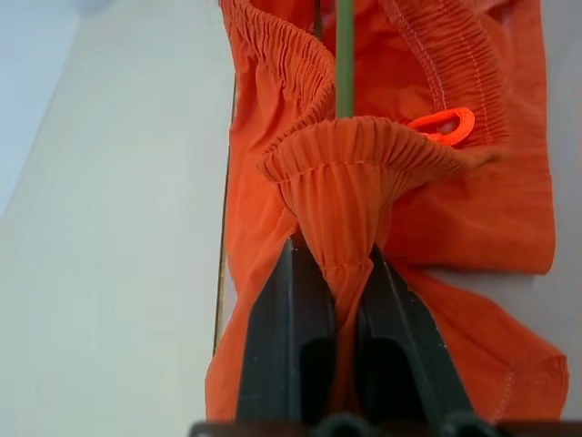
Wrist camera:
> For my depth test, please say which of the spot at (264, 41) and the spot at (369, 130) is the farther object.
The spot at (264, 41) is the more distant one.
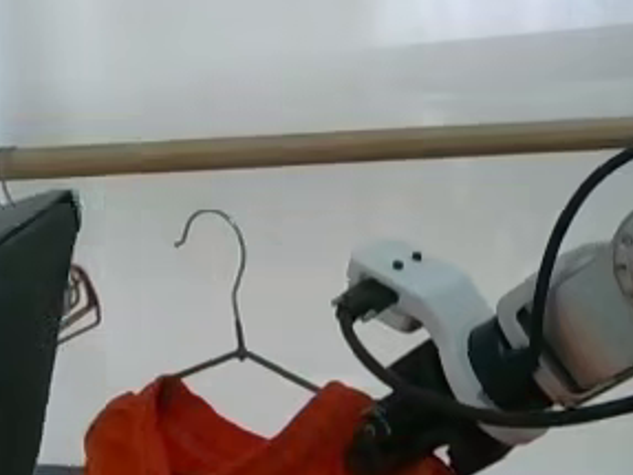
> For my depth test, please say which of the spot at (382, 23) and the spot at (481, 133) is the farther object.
The spot at (382, 23) is the more distant one.
